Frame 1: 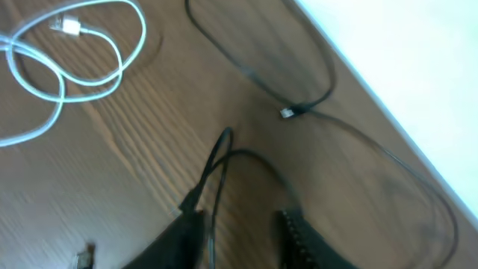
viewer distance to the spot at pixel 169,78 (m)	0.294
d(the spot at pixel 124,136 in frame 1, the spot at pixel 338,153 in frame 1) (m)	0.279
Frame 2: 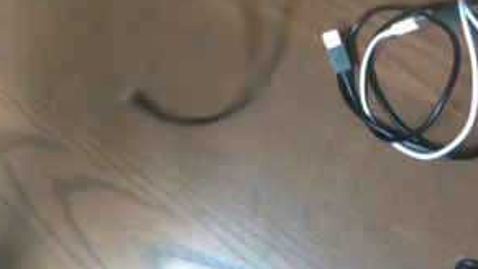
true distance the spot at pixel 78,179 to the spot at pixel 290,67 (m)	0.219
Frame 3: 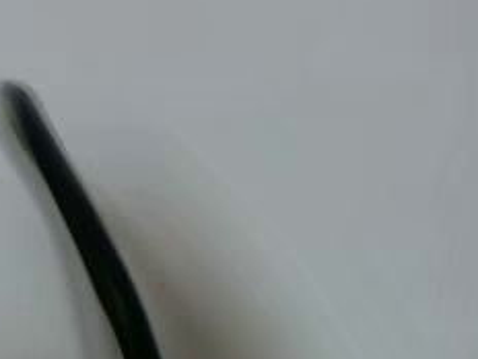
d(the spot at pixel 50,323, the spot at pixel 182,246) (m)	0.082
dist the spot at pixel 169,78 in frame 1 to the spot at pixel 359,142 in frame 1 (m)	0.287
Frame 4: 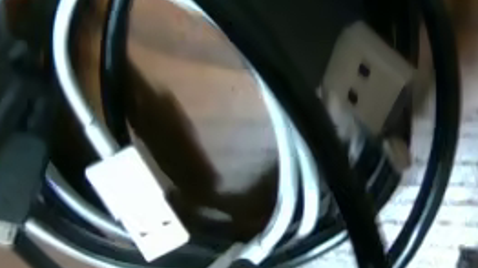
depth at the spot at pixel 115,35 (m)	0.142
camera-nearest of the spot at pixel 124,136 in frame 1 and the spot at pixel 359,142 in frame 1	spot at pixel 124,136 in frame 1
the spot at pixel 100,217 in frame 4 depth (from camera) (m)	0.153
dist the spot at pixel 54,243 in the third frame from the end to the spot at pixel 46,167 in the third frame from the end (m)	0.073
